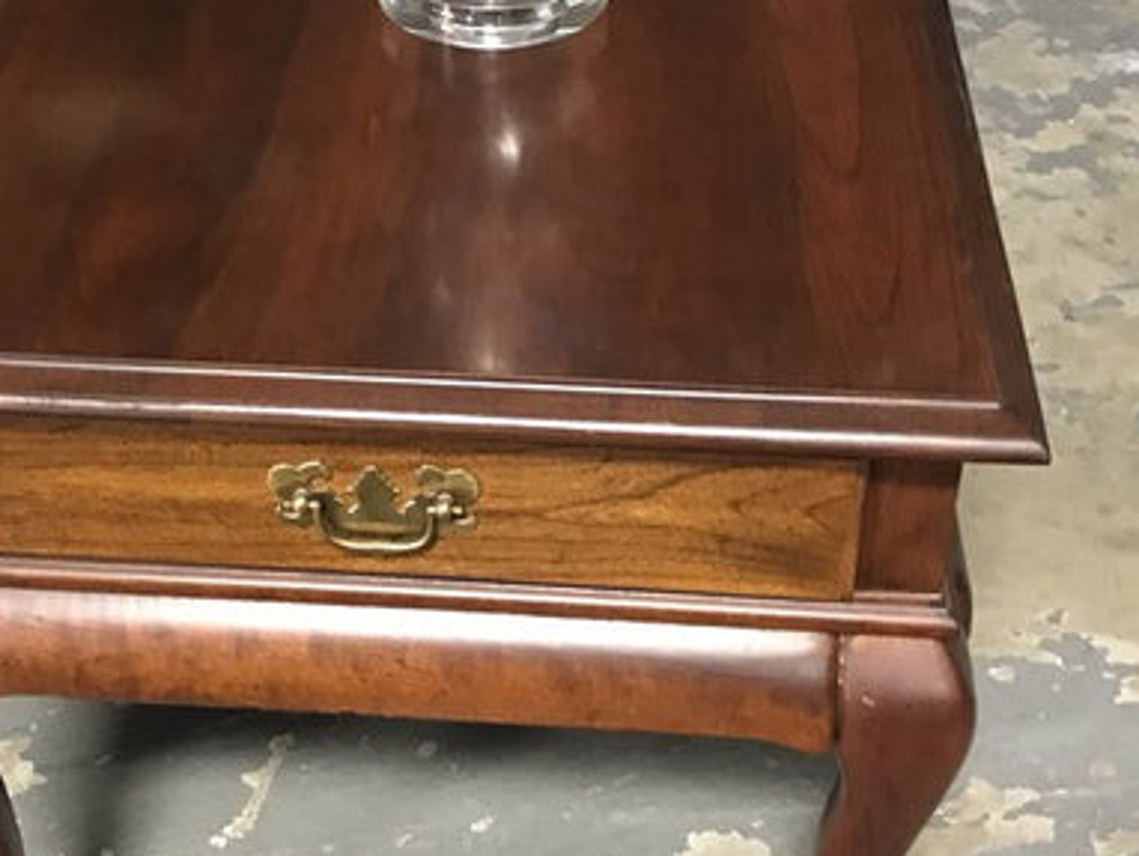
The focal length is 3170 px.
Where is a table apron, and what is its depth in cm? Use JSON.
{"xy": [395, 663], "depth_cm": 153.0}
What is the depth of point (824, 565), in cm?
147.3
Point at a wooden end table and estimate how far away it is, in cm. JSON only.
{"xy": [430, 332], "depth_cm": 145.0}
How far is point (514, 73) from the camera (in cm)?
163.5
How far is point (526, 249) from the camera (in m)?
1.501
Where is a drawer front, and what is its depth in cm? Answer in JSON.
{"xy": [386, 508], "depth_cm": 147.5}
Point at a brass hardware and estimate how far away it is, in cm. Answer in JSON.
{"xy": [377, 508], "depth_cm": 147.5}
